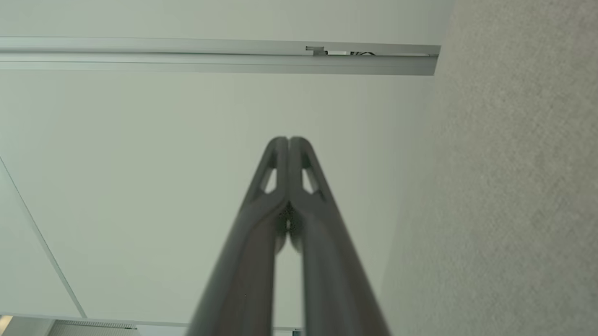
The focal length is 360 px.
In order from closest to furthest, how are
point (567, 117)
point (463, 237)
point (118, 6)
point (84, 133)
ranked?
point (567, 117), point (463, 237), point (118, 6), point (84, 133)

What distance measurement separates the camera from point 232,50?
677 millimetres

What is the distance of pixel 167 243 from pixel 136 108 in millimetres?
467

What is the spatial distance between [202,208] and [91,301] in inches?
23.12

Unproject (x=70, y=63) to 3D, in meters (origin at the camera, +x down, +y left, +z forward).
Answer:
(-0.212, 0.468, 0.692)

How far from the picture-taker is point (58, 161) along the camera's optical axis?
87.4 centimetres

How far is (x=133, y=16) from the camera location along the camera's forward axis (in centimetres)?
63.4

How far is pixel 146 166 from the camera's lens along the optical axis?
875 mm

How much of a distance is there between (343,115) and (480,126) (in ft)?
1.624

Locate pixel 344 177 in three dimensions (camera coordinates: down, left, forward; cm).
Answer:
(2.1, -11.2, 87.4)

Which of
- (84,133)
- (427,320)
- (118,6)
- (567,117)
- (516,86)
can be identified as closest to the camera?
(567,117)

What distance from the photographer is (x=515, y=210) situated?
9.05 inches

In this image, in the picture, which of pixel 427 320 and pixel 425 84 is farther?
pixel 425 84

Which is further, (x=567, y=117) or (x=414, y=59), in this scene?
(x=414, y=59)

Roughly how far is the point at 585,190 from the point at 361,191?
73.1 cm

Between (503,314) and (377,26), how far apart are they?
53.3cm

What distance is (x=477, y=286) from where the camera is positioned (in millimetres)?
280

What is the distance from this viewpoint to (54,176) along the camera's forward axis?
2.978 ft

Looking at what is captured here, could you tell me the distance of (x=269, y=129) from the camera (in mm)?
787

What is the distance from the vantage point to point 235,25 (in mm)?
643

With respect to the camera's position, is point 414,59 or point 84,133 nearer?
point 414,59

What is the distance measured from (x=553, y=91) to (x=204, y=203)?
0.870 m

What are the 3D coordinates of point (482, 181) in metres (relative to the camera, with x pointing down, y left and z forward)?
(0.010, -0.138, 0.270)
